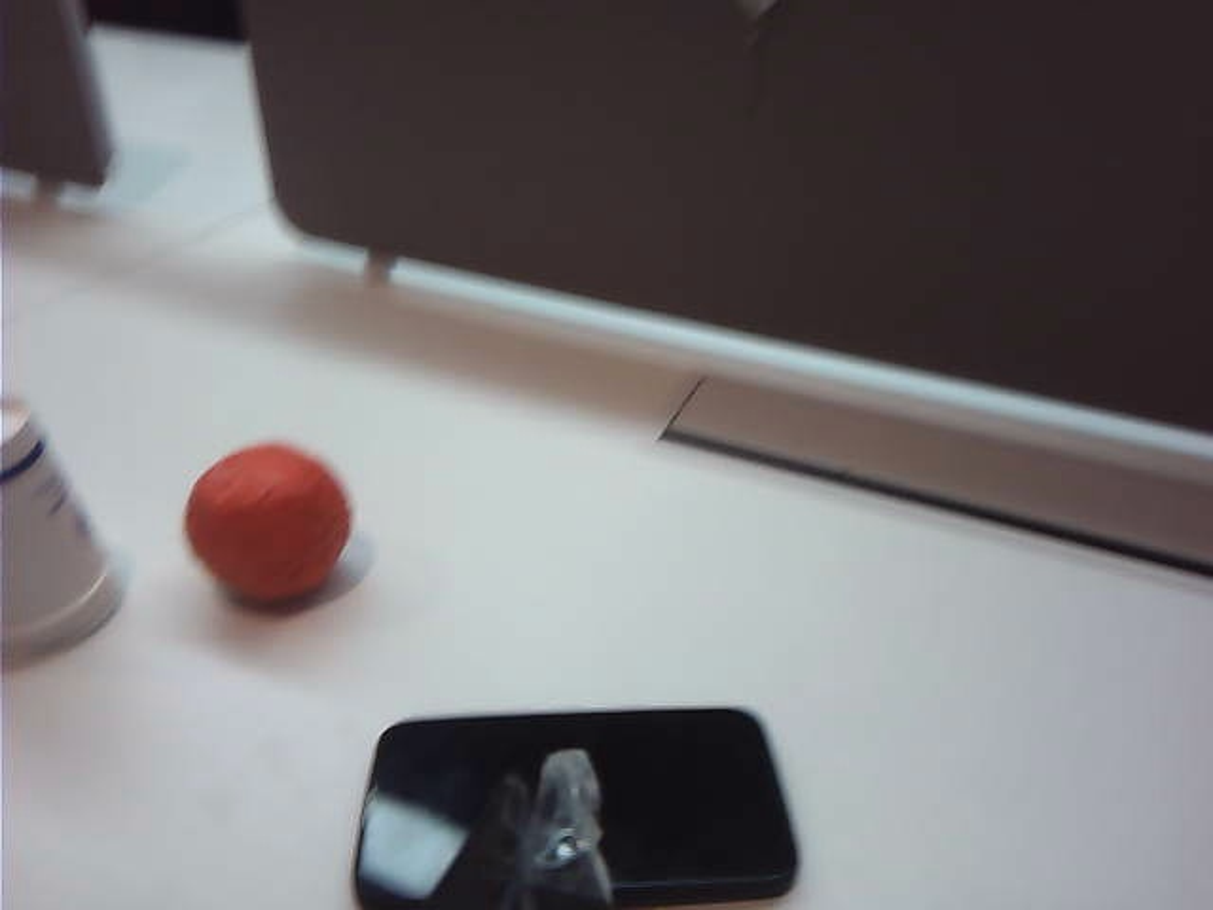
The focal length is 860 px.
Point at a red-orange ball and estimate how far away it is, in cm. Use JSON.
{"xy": [268, 512], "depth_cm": 39.8}
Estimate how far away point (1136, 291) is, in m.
0.53
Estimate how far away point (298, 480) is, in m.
0.41
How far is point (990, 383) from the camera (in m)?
0.60
